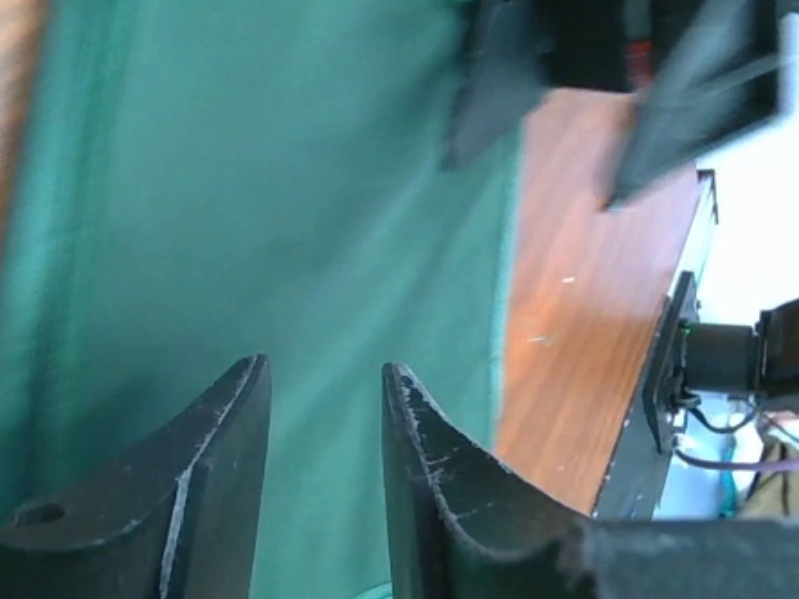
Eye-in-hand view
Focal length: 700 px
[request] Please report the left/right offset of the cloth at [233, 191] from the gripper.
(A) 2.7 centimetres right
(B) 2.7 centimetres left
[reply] B
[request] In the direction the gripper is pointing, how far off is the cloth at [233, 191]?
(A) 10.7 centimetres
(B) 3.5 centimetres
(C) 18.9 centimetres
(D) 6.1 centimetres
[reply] D
